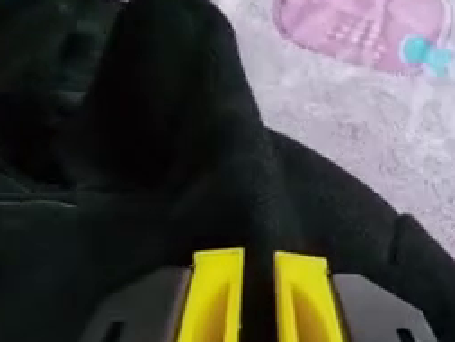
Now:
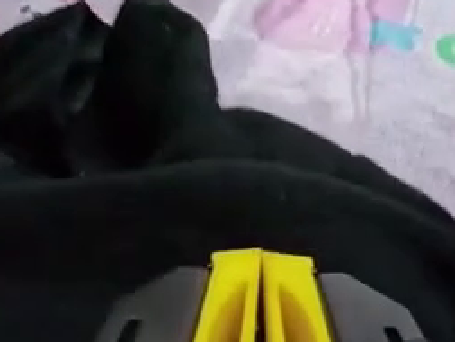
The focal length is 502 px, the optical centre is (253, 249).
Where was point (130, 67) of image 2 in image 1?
[145, 63]
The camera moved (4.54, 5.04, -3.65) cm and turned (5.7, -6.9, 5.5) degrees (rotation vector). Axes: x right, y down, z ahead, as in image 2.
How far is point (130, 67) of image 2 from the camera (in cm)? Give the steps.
Same point in image 1: (145, 63)
Lens distortion: too large to triangulate
Depth ≈ 32.2 cm
